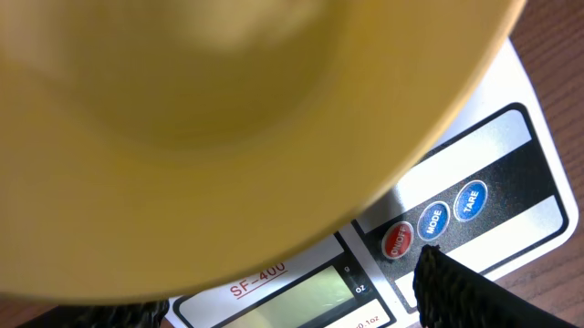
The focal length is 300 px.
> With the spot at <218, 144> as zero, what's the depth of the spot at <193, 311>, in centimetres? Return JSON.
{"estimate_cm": 3.2}
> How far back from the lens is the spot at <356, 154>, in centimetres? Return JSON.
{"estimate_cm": 4.5}
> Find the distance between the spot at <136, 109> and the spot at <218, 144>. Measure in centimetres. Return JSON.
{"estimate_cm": 2.5}
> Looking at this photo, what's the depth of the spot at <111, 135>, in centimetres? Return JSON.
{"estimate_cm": 7.7}
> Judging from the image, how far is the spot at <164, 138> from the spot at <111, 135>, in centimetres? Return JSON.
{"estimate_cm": 1.3}
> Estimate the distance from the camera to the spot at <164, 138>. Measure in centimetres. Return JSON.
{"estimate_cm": 8.0}
